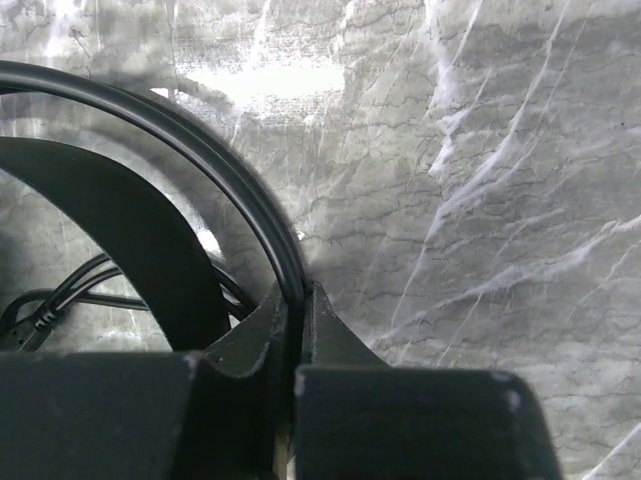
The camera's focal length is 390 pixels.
### What's the distance from my viewpoint to the surface at (591, 308)?
137 millimeters

### Need to know the nearer one: the surface at (551, 304) or the surface at (364, 19).
the surface at (364, 19)

### From the camera, how far is the surface at (511, 287)?
140 millimeters

### The surface at (330, 289) from the surface at (364, 19), distance?
93 millimeters

### From the camera, how far is the surface at (372, 336)?
156 millimeters

### Find the depth of the surface at (330, 289).
152 millimeters

### How far is the surface at (462, 115) from where the picture was taken?
123 millimeters

